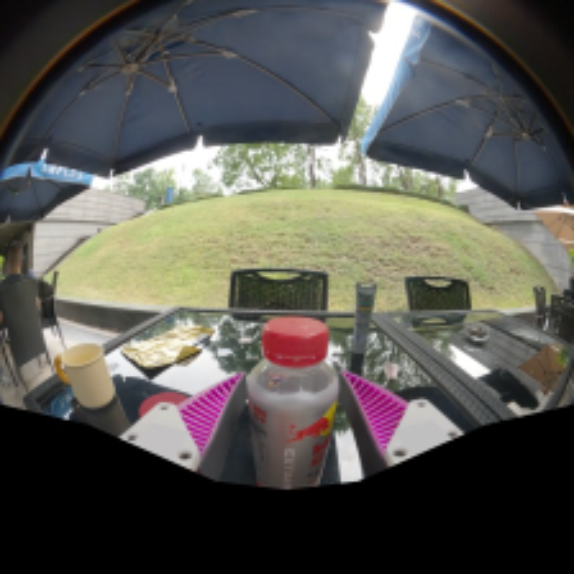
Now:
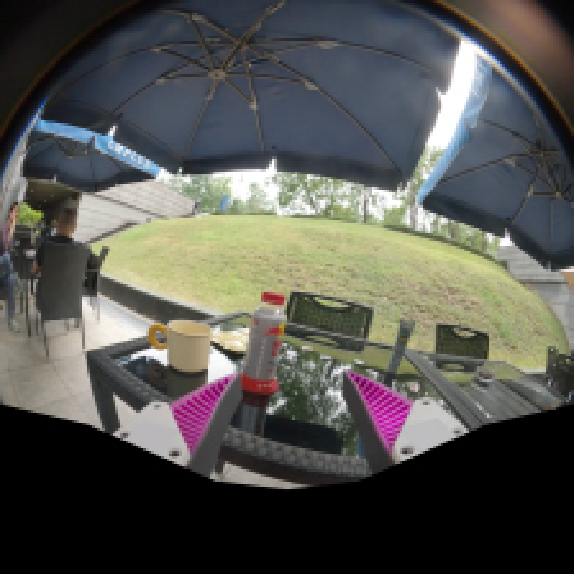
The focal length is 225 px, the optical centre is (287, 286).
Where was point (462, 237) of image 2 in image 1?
[416, 187]
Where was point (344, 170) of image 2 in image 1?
[276, 132]
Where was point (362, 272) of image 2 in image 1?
[316, 236]
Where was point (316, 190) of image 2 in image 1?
[259, 164]
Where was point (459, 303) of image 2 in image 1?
[425, 251]
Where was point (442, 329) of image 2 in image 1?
[412, 282]
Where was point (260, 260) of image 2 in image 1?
[209, 243]
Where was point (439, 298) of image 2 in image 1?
[401, 249]
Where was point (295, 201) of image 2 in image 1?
[241, 178]
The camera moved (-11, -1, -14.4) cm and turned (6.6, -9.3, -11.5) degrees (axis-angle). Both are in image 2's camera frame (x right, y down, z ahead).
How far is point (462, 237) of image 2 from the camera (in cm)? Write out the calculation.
Match in image 1: (416, 187)
Lens distortion: too large to triangulate
Depth by eye ≈ 406.0 cm
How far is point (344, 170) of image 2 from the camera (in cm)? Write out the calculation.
Match in image 1: (276, 132)
Lens distortion: too large to triangulate
Depth by eye ≈ 183.5 cm
